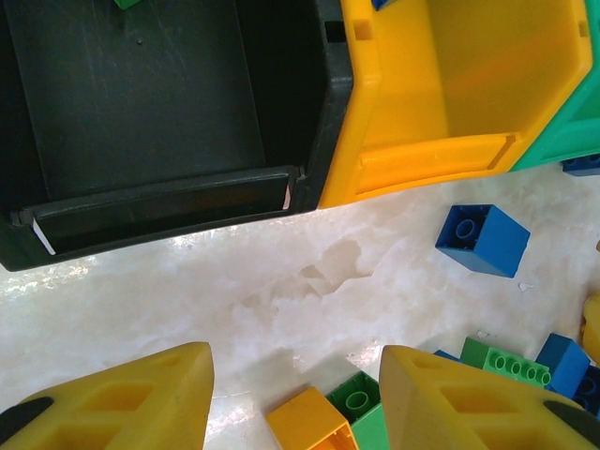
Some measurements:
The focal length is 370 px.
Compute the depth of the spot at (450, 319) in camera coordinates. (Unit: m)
0.248 m.

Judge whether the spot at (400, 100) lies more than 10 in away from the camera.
No.

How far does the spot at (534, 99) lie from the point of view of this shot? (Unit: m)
0.179 m.

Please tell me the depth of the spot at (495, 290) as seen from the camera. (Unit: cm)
26.2 cm.

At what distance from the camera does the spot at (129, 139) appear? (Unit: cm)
16.6 cm.

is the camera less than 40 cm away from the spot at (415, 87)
Yes.

